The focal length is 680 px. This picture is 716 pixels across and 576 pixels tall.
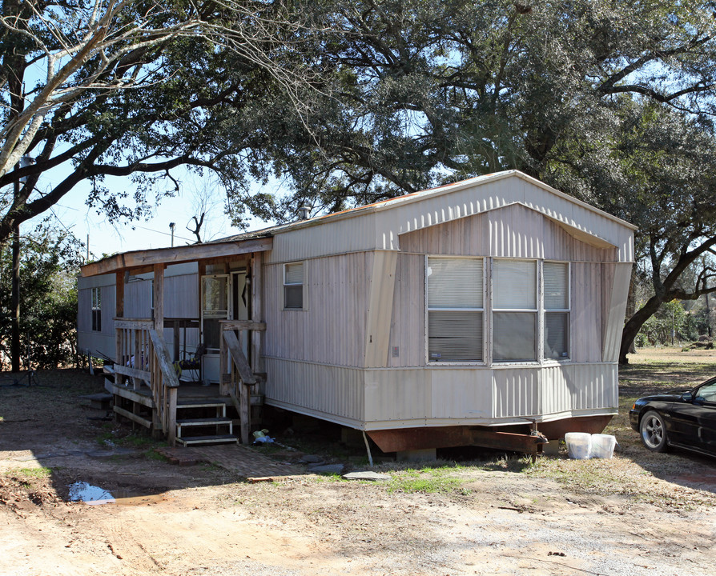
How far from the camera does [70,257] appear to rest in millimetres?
23375

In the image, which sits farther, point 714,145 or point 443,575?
point 714,145

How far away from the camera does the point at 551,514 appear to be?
21.9 feet

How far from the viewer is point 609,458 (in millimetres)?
9203

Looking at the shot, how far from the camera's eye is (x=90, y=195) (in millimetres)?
19844

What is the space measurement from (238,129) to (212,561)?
1270 cm

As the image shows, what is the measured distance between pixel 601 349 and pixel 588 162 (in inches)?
286

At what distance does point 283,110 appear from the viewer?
52.2 feet

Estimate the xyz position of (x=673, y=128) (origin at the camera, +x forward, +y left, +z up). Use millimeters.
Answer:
(16516, -7699, 3903)

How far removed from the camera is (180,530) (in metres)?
6.05

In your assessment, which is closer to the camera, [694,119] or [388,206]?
[388,206]

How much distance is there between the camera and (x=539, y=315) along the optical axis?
9305mm

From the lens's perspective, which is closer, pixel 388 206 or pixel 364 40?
pixel 388 206

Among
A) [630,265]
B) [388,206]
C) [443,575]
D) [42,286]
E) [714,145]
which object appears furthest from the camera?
[42,286]

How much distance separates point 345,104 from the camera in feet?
53.3

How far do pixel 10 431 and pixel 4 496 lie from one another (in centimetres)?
461

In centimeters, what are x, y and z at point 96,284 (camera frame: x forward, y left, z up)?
(2055, 795, 11)

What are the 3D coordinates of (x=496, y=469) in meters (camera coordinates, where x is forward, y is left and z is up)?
(8.67, -1.77, -2.33)

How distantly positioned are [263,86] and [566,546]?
15.7m

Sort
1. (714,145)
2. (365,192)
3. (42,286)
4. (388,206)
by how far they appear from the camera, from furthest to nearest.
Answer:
(42,286) → (365,192) → (714,145) → (388,206)

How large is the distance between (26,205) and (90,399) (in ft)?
28.0

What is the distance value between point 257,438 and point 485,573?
569 cm

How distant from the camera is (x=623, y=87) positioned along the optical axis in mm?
17922
